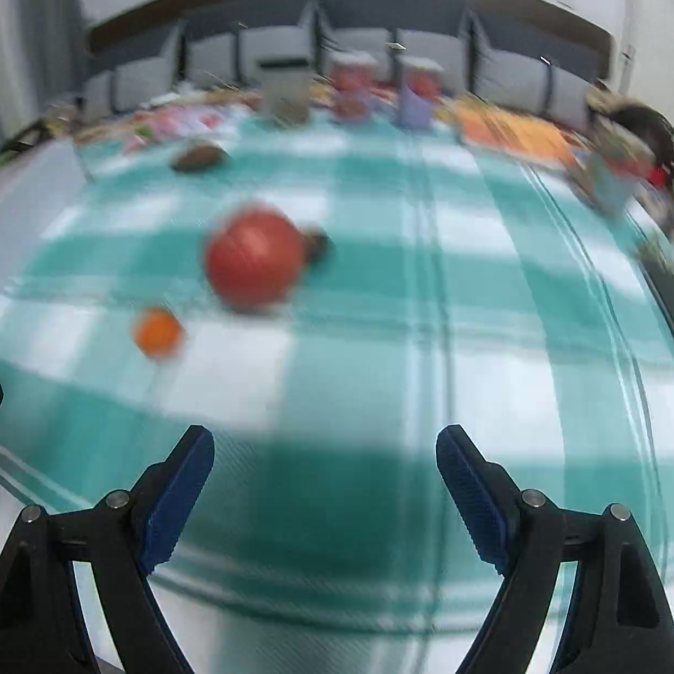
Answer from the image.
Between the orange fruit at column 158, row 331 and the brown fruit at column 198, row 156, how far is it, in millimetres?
~272 mm
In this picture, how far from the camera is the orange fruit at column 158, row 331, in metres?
~0.195 m
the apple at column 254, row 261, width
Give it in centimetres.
~6.4 cm
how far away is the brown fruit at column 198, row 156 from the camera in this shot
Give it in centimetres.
~34.7 cm
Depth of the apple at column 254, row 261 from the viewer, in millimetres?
~187 mm
